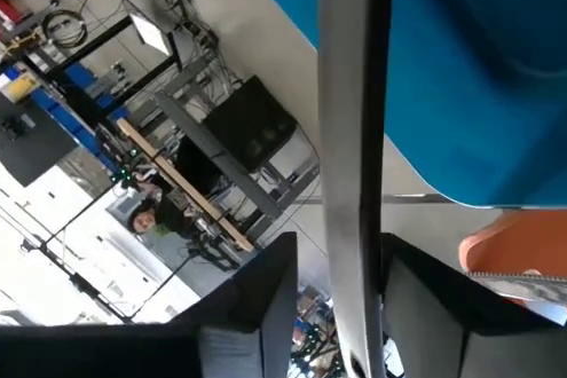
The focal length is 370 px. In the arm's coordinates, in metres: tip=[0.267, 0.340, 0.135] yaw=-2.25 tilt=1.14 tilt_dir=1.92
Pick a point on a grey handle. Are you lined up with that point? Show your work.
Grey handle: at (349, 157)
Going straight down, the gripper lands at: (563, 35)
Error right in the picture ~ -0.010 m
Error up in the picture ~ 0.035 m (measured parallel to the ground, though from here the point appears below the landing spot)
Picture right, in the arm's axes = (cos(yaw), sin(yaw)) = (cos(-2.25), sin(-2.25)) = (-0.628, -0.778)
Picture up, in the arm's axes = (-sin(yaw), cos(yaw)) = (0.778, -0.628)
Move = error right * picture right + error up * picture up = -0.010 * (-0.628, -0.778) + 0.035 * (0.778, -0.628) = (0.034, -0.014) m
Goal = tip + move = (0.267, 0.340) + (0.034, -0.014) = (0.301, 0.326) m
Length of the move = sqrt(0.034**2 + (-0.014)**2) = 0.037 m
Lined up (within 0.02 m)? 0.037 >= 0.02, so no
